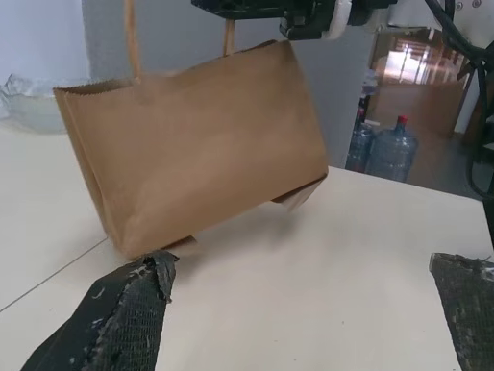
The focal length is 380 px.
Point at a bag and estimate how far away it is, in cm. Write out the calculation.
Pixel: (181, 151)
Edges: (73, 146), (301, 73)
Apparent size = √((301 - 73)² + (146 - 73)²) = 239 px
True size ≈ 19.2 cm
Depth = focal length × true size / apparent size = 380 × 19.2 / 239 = 30.5 cm
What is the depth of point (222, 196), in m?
0.308
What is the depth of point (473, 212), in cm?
49.1
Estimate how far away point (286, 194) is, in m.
0.354
